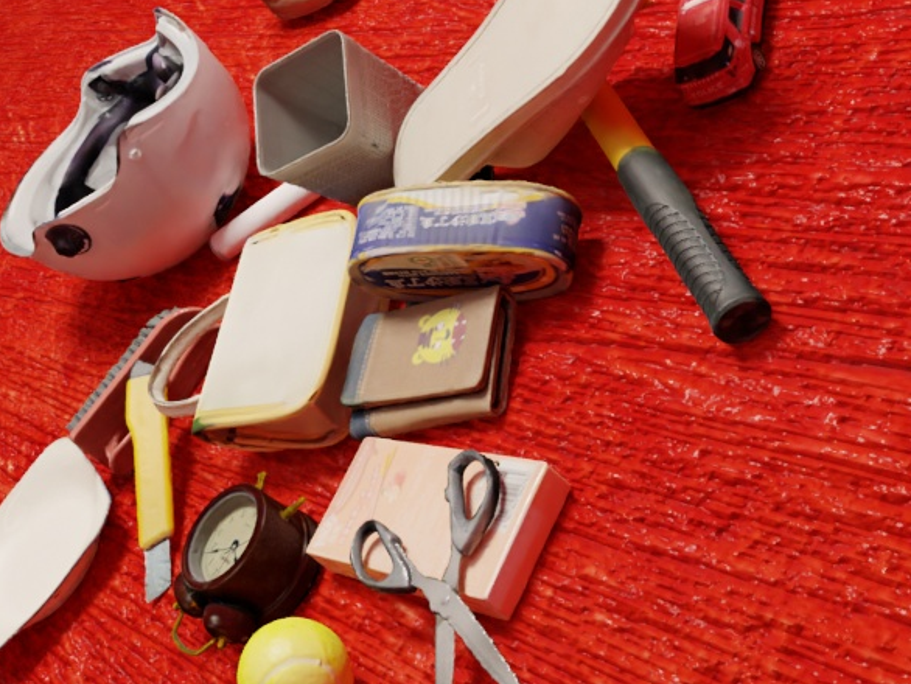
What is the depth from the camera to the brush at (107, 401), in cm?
110.9
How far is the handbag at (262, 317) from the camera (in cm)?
100.9
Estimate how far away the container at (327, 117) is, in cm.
105.1
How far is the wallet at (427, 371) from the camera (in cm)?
89.9
